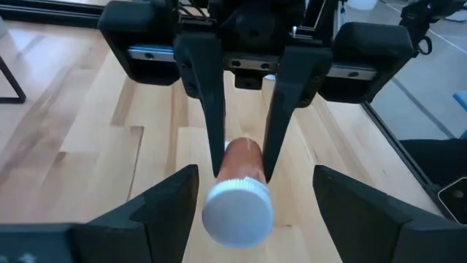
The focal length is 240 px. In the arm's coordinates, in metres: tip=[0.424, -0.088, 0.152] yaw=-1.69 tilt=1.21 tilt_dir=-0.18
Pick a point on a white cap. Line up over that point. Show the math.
White cap: pixel (237, 210)
Going straight down, the gripper lands at: (257, 175)
Error right in the picture ≈ -0.011 m
Error up in the picture ≈ -0.025 m
Picture right, in the arm's axes = (cos(yaw), sin(yaw)) = (cos(-1.69), sin(-1.69)) = (-0.119, -0.993)
Picture up, in the arm's axes = (-sin(yaw), cos(yaw)) = (0.993, -0.119)
Move = error right · picture right + error up · picture up = -0.011 · (-0.119, -0.993) + (-0.025) · (0.993, -0.119) = (-0.024, 0.014) m
New position = tip + move = (0.424, -0.088) + (-0.024, 0.014) = (0.400, -0.074) m
Length of the move = √((-0.024)² + 0.014²) = 0.028 m
Lined up to begin with (within 0.02 m)? 0.028 ≥ 0.02, so no
